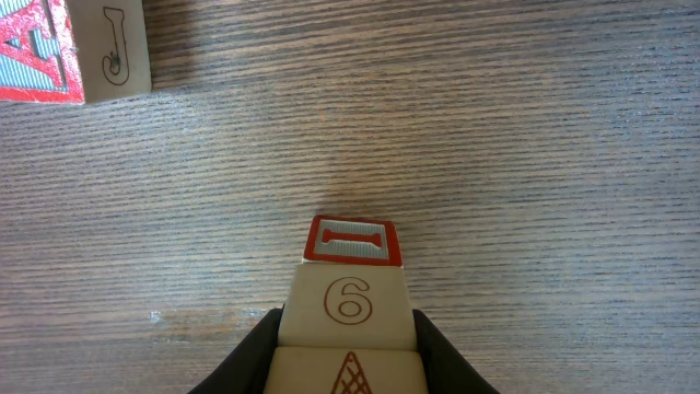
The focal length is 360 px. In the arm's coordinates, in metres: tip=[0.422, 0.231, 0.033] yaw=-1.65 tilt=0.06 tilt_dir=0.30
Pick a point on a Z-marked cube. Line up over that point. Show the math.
Z-marked cube: pixel (73, 48)
Where the gripper would land: (349, 244)
Offset right in the picture ~ -0.066 m
Offset up in the picture ~ 0.069 m
Picture right, in the arm's axes = (cos(yaw), sin(yaw)) = (cos(-1.65), sin(-1.65)) = (-0.079, -0.997)
Picture up, in the arm's axes = (-sin(yaw), cos(yaw)) = (0.997, -0.079)
Move = offset right * picture right + offset up * picture up = -0.066 * (-0.079, -0.997) + 0.069 * (0.997, -0.079) = (0.074, 0.060) m
Target = tip + move = (0.422, 0.231) + (0.074, 0.060) = (0.496, 0.291) m
Distance to move = sqrt(0.074**2 + 0.060**2) = 0.095 m
Lined up before moving (within 0.02 m)? 0.095 >= 0.02, so no
